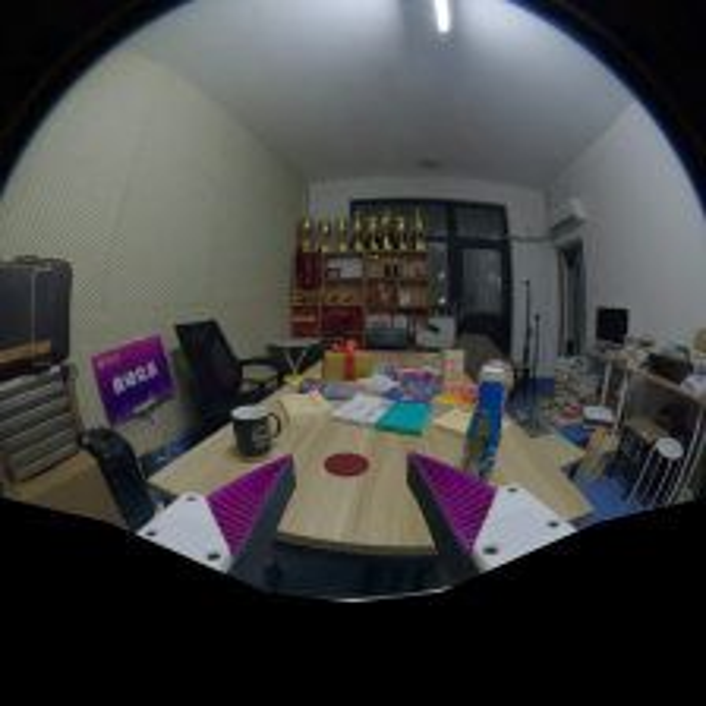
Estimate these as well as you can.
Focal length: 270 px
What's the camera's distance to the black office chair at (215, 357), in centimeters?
Maybe 168.3 cm.

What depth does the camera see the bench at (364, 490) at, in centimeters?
It's roughly 43.8 cm from the lens.

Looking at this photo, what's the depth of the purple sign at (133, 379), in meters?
1.243 m.

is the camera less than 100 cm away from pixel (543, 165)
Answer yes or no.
No.

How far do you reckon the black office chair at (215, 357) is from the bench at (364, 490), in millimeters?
I'd say 1577 mm.

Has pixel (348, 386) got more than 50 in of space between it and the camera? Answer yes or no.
No.

